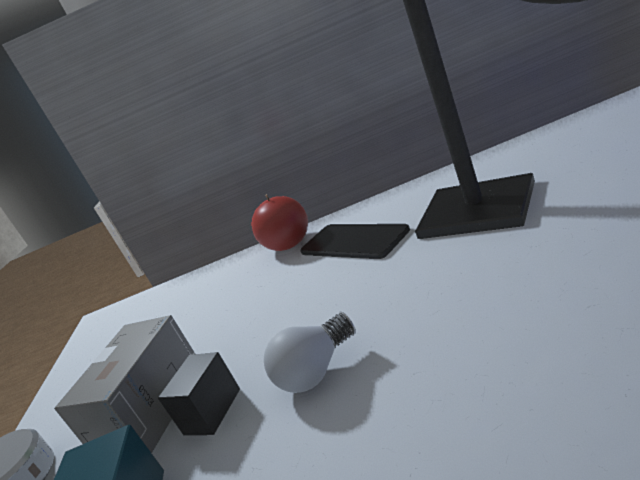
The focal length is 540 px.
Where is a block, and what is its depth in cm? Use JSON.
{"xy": [200, 394], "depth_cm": 47.7}
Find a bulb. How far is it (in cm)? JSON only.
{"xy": [304, 353], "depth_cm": 45.9}
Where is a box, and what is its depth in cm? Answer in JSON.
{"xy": [127, 383], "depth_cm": 48.8}
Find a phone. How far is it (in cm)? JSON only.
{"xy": [356, 240], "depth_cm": 69.7}
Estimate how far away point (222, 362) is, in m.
0.511
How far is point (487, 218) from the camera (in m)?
0.601
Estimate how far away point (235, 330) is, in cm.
63.4
